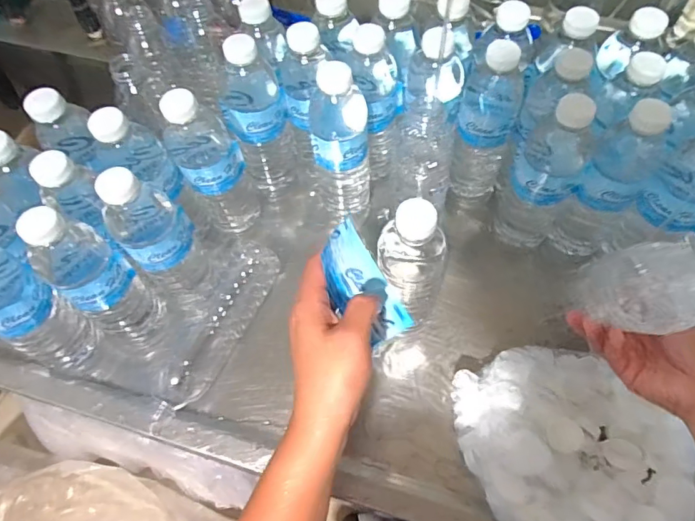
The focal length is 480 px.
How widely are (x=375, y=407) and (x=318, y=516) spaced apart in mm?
193

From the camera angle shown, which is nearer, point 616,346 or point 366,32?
point 616,346

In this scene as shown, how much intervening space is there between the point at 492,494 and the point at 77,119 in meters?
0.514

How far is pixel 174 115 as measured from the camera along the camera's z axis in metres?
0.432

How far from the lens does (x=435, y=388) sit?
50.3 centimetres

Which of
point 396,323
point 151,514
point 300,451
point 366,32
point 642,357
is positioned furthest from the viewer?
point 151,514

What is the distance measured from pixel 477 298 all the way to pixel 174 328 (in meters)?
0.351

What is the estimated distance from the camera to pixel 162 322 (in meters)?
0.555

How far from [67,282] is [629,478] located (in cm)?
52.0

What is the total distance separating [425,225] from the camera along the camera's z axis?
1.196 feet

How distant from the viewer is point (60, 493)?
924mm

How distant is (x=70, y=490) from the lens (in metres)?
0.940

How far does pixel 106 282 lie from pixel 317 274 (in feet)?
0.712

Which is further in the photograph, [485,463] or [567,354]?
[567,354]

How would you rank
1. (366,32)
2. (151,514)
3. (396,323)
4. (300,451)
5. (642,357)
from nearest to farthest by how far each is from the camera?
(300,451) < (396,323) < (642,357) < (366,32) < (151,514)

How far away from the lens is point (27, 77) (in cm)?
79.8

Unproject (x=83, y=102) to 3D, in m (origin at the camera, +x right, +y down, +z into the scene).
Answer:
(-0.469, -0.280, 0.871)

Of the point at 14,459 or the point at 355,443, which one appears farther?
the point at 14,459

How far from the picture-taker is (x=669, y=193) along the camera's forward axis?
44.0 centimetres

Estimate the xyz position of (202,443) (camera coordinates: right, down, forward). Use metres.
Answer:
(-0.143, 0.181, 0.480)

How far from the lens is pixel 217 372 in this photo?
0.529m

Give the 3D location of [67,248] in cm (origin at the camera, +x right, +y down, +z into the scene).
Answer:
(-23.2, -1.0, 40.7)
